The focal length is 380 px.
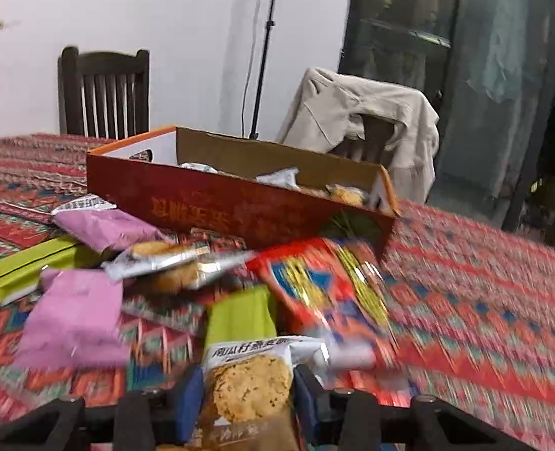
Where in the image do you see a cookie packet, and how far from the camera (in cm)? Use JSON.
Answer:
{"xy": [250, 394], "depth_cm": 11.2}

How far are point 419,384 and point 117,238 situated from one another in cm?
24.0

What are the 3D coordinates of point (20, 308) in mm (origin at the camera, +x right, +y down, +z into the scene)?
(-182, 53, 216)

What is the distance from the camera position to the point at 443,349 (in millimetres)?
259

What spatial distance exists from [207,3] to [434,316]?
5.420ft

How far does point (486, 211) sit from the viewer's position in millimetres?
1953

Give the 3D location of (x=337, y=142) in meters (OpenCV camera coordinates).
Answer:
(0.200, -0.281, 1.232)

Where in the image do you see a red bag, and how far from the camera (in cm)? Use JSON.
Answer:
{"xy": [323, 290], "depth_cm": 24.8}

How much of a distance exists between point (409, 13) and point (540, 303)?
186.7 centimetres

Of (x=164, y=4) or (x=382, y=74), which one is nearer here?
(x=164, y=4)

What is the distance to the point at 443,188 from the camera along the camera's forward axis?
201.6cm

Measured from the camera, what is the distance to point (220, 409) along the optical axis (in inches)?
4.27

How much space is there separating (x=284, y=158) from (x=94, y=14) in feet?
2.60

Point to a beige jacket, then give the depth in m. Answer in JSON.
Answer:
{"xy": [330, 110], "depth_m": 1.211}

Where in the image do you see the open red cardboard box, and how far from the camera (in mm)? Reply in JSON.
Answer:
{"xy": [237, 212], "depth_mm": 345}

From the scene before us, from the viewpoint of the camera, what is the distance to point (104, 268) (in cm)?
24.5

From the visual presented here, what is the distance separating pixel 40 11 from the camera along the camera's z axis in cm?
66.3

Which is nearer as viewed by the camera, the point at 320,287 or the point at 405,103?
the point at 320,287

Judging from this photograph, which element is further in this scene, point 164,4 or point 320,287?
point 164,4

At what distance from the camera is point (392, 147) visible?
47.23 inches

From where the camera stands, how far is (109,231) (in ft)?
0.87
